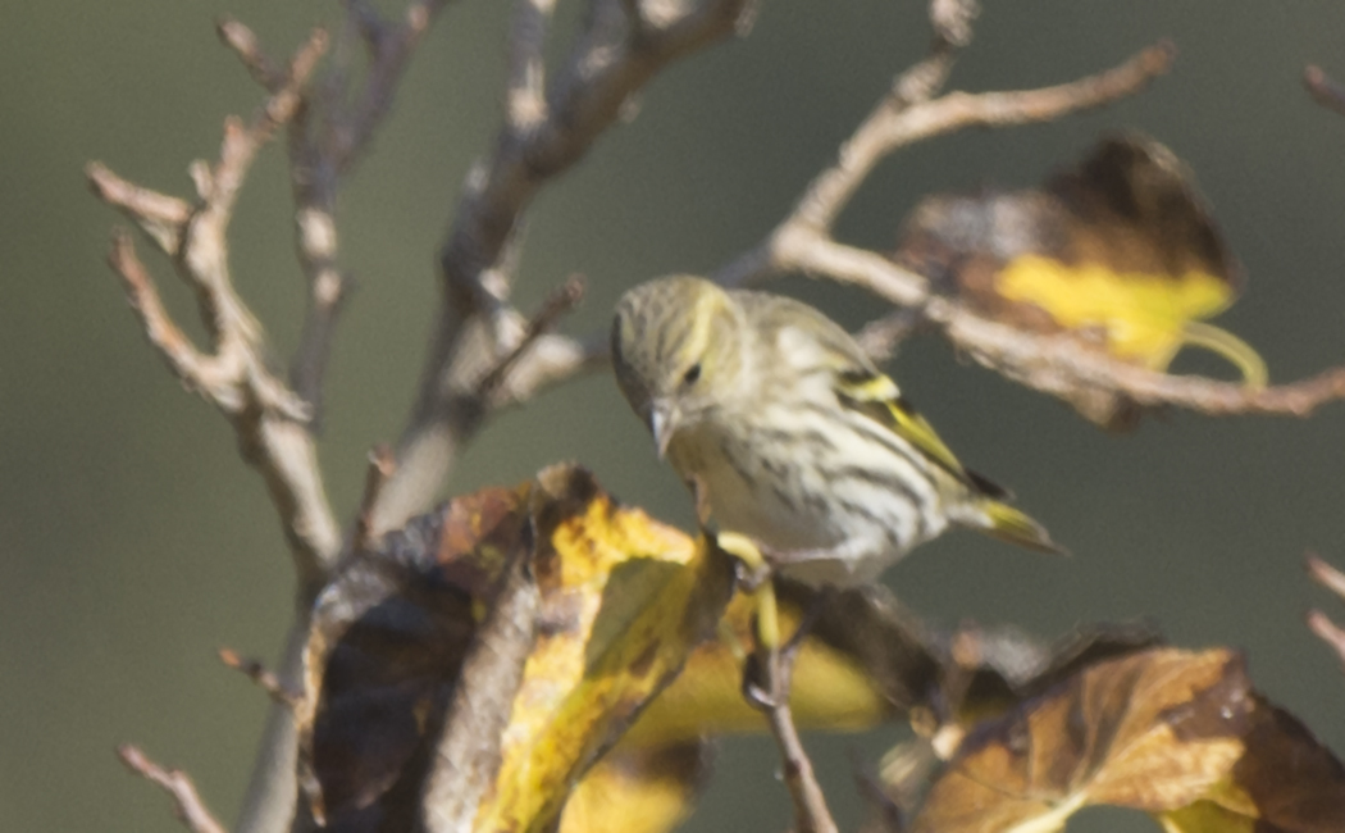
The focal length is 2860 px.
Operator: To grasp the small bird @ (x=794, y=433), what opening width is needed?
A: 2.4 cm
B: 3.4 cm
C: 7.3 cm
D: 5.0 cm
Robot: D
Operator: What's the depth of the small bird @ (x=794, y=433) in this frame?
A: 131.5 cm
B: 62.6 cm
C: 29.8 cm
Robot: B
